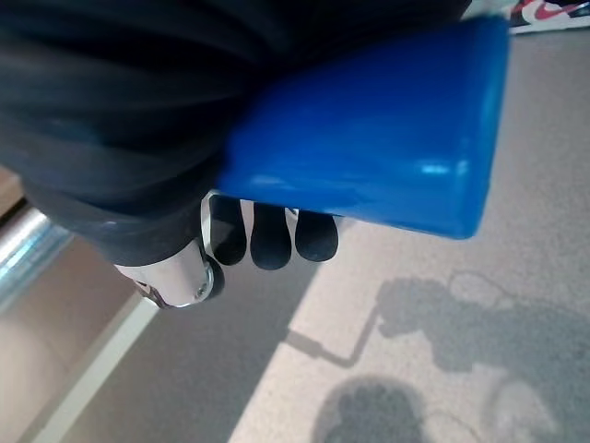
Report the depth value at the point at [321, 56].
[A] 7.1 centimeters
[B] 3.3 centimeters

[A]

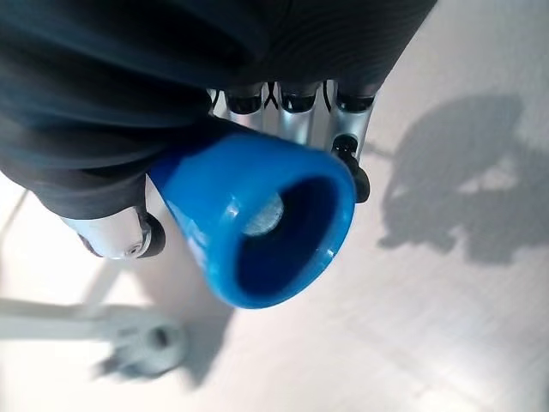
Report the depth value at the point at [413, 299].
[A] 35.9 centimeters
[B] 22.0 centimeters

[A]

